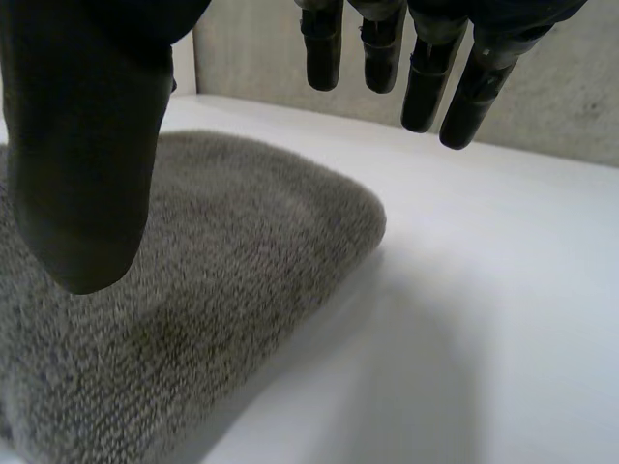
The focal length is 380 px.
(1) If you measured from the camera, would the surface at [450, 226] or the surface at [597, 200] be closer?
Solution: surface at [450, 226]
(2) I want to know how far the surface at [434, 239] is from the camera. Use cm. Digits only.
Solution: 33.8
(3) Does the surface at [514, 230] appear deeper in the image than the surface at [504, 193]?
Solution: No
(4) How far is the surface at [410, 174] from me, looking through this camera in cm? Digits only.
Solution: 47.7
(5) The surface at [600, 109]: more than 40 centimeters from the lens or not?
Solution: Yes
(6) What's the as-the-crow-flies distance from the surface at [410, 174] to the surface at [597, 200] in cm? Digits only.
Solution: 21.3
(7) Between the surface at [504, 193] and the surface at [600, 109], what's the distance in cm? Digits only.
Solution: 23.6
